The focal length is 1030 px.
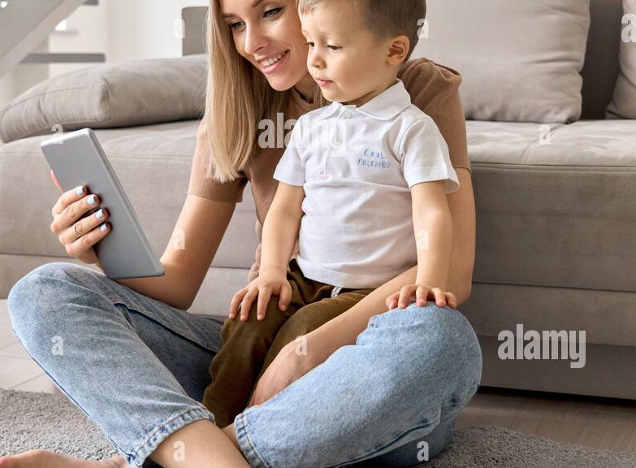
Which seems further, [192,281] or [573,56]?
[573,56]

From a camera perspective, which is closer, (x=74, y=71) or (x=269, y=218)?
(x=269, y=218)

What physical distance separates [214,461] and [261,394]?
16 centimetres

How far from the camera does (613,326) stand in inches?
66.7

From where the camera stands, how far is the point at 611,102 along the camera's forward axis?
2.41m

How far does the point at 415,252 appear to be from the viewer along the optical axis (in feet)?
4.56

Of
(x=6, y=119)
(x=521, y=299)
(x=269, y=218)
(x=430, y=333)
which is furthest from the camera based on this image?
(x=6, y=119)

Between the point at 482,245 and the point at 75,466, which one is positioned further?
the point at 482,245

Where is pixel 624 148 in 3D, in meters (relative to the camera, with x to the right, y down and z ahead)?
(0.52, -0.15, 1.75)

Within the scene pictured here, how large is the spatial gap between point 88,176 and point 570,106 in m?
1.24

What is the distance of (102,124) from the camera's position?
2.18 metres

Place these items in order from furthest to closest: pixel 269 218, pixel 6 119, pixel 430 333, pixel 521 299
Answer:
pixel 6 119 → pixel 521 299 → pixel 269 218 → pixel 430 333

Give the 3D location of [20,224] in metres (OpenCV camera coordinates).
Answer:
(-0.60, -0.02, 2.08)

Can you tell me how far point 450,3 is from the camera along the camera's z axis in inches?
92.6

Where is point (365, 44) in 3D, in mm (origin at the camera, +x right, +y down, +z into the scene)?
(62, -250, 1345)

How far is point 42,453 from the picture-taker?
1.27 metres

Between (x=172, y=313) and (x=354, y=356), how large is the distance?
14.6 inches

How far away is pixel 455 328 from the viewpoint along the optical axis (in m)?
1.25

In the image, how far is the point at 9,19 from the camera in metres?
3.24

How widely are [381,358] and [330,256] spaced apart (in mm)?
237

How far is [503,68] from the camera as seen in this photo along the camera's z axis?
2.30 meters

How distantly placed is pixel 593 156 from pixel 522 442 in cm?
48

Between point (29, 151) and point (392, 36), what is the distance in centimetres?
100
